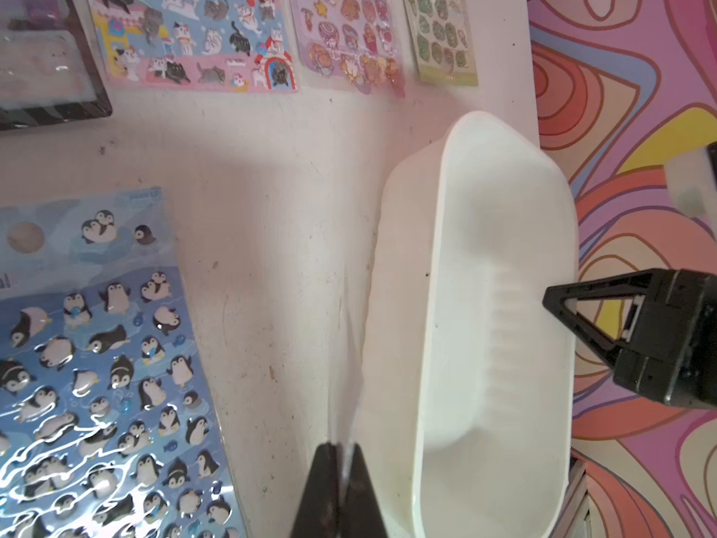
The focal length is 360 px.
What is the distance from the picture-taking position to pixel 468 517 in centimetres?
27.9

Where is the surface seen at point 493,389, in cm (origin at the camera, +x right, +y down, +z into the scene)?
(11.8, 9.9, 33.3)

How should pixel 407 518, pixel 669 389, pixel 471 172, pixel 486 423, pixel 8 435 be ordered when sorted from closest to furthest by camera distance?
pixel 8 435, pixel 407 518, pixel 669 389, pixel 471 172, pixel 486 423

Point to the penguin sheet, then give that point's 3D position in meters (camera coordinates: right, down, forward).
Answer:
(35, 363), at (-0.115, 0.032, 0.121)

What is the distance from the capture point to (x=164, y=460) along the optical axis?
151 mm

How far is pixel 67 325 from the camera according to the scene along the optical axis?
0.417 feet

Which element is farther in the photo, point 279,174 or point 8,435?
point 279,174

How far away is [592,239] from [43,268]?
572 millimetres

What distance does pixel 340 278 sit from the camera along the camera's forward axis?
0.225 metres

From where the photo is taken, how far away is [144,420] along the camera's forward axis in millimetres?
146

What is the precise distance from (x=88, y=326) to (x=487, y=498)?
30.2 centimetres

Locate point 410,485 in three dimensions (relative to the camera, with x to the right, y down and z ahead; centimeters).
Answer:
(2.5, 9.9, 18.3)

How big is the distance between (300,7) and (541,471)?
35.0 centimetres

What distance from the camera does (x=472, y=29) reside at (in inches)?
13.72

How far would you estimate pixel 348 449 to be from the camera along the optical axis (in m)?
0.091

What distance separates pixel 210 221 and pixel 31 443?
0.334 ft

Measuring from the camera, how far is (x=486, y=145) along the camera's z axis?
266 mm

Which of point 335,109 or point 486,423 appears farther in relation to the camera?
point 486,423
